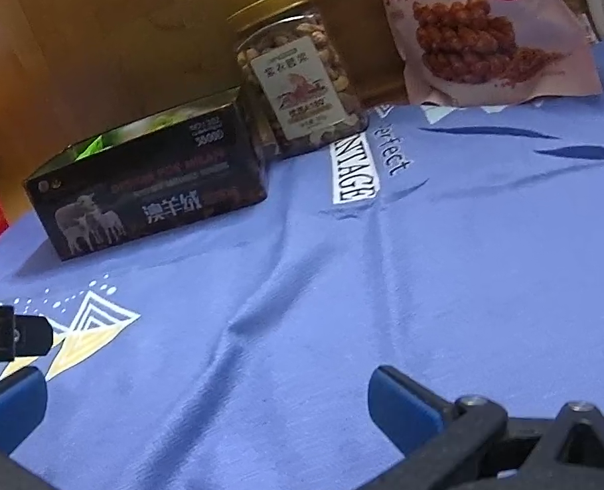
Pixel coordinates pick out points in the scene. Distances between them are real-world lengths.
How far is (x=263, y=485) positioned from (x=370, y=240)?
15.9 cm

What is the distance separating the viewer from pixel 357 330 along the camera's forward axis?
0.767ft

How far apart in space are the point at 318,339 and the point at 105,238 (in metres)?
0.255

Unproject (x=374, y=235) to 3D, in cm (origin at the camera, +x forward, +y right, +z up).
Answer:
(29.5, 4.3, 0.6)

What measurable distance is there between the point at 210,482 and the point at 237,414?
36 millimetres

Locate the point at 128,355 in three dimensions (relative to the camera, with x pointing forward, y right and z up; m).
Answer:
(0.266, -0.098, -0.064)

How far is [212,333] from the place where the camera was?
0.864ft

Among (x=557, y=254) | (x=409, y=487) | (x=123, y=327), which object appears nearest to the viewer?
(x=409, y=487)

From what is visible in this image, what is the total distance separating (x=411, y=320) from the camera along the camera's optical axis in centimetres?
22.9

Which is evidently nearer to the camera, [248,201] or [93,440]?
[93,440]

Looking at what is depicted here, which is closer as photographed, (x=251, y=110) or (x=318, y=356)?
(x=318, y=356)

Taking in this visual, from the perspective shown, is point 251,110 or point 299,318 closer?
point 299,318

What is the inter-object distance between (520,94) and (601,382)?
30.7cm

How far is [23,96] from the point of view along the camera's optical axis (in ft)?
1.752

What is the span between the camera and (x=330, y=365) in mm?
220

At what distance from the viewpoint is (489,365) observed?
0.194 m

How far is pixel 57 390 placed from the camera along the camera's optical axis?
0.823ft

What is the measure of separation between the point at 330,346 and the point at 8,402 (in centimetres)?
15.8

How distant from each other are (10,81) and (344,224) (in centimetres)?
48.3

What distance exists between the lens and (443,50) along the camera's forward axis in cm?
42.6

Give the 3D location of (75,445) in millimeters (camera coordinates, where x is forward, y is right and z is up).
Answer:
(211, -108, -100)

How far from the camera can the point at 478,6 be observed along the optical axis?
372 millimetres

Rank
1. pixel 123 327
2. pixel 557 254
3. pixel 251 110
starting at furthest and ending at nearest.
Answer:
pixel 251 110, pixel 123 327, pixel 557 254
